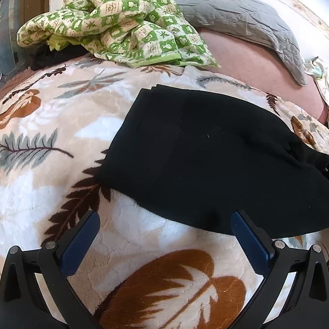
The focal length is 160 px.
How far away from the viewer does the point at column 57, row 161 sit, in mm? No need to be exact.
142 mm.
Say which is more distant from the camera: the point at column 281, row 183 or the cream leaf-patterned blanket at column 33, row 202.
The point at column 281, row 183.
What's the distance from my viewpoint to the point at column 189, row 141, in mm? No need to be exact.
179 mm.
The point at column 240, row 68 closer than 240 mm to the lens? Yes or no?
No.
Can you measure the point at column 57, row 161 to the cream leaf-patterned blanket at column 33, row 202, in mm? No need to be exact.
53 mm.
Could you check which is nearer to the camera, the point at column 214, row 271 or the point at column 147, row 168?
The point at column 214, row 271.
From the camera, how far is the point at column 145, row 288, in mm? No need to be exact.
95 mm.
If I drew a straight line from the point at column 281, row 183 to the point at column 189, row 141, how long would it be, in mm? No need to be exact.
134 mm.
